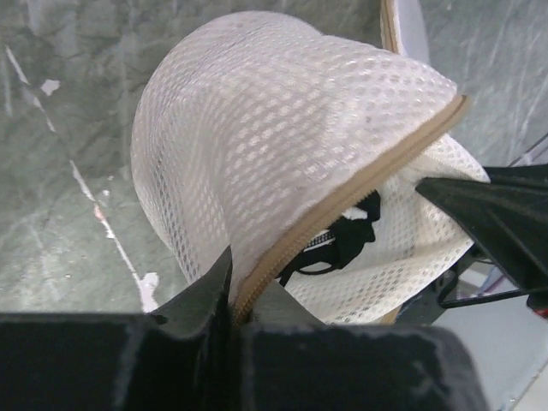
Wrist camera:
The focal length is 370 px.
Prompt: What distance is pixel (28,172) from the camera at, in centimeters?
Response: 18.0 cm or so.

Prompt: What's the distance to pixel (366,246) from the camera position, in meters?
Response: Pixel (366,246) sits about 0.237 m away.

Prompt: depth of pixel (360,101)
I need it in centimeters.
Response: Approximately 11.0 cm.

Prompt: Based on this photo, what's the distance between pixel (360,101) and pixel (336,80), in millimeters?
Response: I get 12 mm.

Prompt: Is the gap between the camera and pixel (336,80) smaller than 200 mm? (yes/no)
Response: yes

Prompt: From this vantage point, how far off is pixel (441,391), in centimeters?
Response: Looks like 3.0 cm.

